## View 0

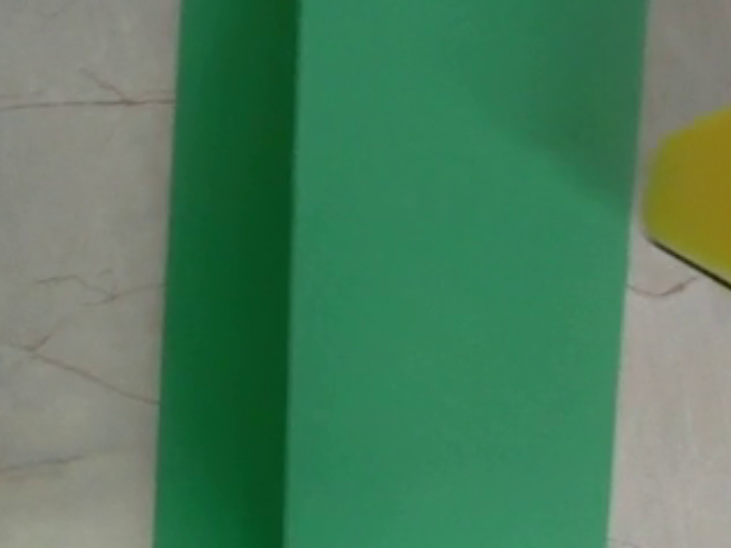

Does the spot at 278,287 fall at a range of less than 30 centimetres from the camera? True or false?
True.
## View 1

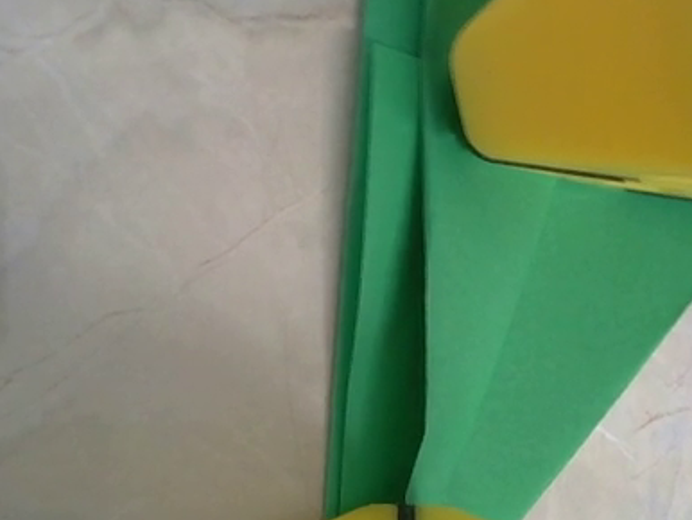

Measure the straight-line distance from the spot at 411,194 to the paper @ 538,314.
Approx. 3.1 centimetres.
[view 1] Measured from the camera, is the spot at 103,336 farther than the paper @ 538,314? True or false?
False.
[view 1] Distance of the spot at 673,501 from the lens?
Approx. 13.5 centimetres.
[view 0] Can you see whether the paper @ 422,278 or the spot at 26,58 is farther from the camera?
The paper @ 422,278.
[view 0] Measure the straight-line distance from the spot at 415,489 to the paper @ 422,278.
Approx. 3.8 centimetres.
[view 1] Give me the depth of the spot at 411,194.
Approx. 9.4 centimetres.
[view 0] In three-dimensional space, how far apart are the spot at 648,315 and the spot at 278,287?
Approx. 9.0 centimetres.
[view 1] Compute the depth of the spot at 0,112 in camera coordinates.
Approx. 7.0 centimetres.
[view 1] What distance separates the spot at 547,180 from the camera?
Approx. 10.8 centimetres.
